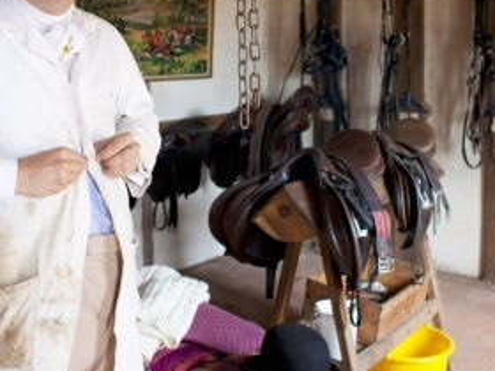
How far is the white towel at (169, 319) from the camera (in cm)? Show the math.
Opposite edges: (149, 265), (149, 361)
Actual span: about 34.2 cm
Apparent span = 361 - 265 = 96 px
Focal length: about 700 px
Distance = focal length * actual span / apparent span = 700 * 34.2 / 96 = 249.4 cm
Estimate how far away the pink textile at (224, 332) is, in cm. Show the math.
Opposite edges: (192, 319), (260, 349)
Actual span: about 26.8 cm
Apparent span = sqrt((260 - 192)^2 + (349 - 319)^2) = 74 px
Distance = focal length * actual span / apparent span = 700 * 26.8 / 74 = 253.5 cm
